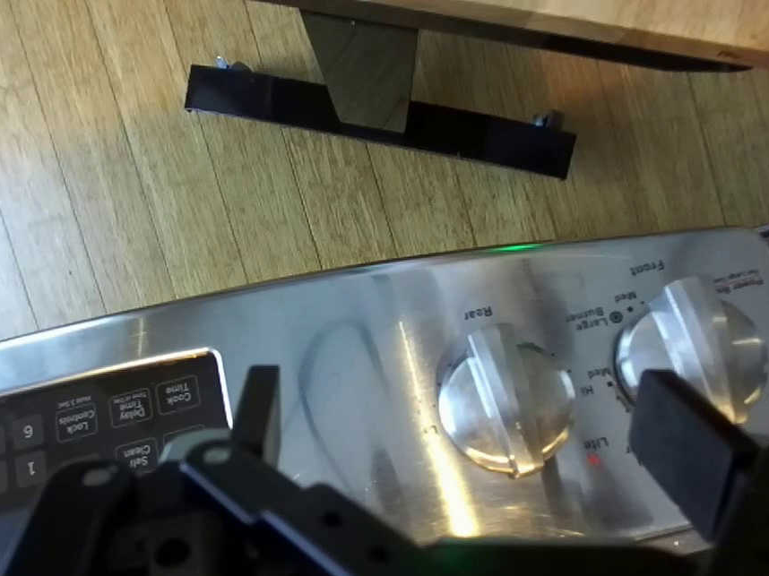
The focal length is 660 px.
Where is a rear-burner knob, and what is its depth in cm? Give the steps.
Position in the image: (505, 398)
Endpoints: (451, 365), (561, 443)
Size in pixels = √((561 - 451)² + (443 - 365)²) = 135 px
Physical size ≈ 5.0 cm
Distance = focal length × physical size / size in pixels = 660 × 5.0 / 135 = 24.4 cm
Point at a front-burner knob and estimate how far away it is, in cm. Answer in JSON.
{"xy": [690, 346], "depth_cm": 24.2}
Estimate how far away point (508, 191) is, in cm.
118.8
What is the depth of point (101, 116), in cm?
124.5
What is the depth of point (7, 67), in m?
1.256
